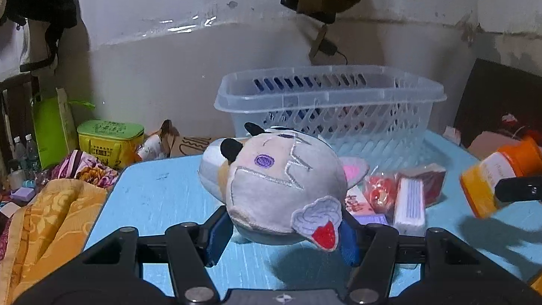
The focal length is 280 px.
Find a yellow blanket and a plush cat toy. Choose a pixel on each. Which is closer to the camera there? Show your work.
Yellow blanket: pixel (49, 233), depth ≈ 55.1 cm
Plush cat toy: pixel (282, 184), depth ≈ 11.9 cm
Compare the depths: 11.9 < 55.1
Closer: plush cat toy
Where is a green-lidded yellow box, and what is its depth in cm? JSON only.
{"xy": [113, 143], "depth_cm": 89.9}
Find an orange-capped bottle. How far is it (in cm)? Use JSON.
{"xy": [504, 165], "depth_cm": 16.5}
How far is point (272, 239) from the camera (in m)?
0.120
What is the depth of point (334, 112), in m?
0.285
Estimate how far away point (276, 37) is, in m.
1.007
